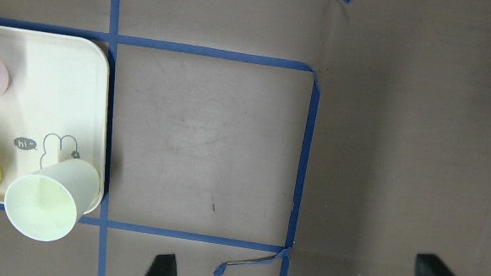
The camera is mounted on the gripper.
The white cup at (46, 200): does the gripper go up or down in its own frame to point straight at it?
down
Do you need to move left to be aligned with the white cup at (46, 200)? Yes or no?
yes
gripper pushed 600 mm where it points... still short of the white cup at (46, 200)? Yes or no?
no
